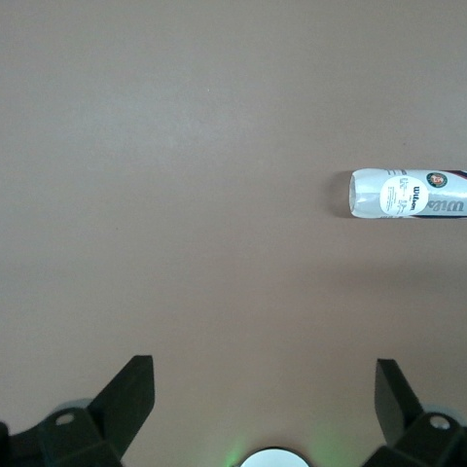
the can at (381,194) fingertip range (centimetres) ... 42.5
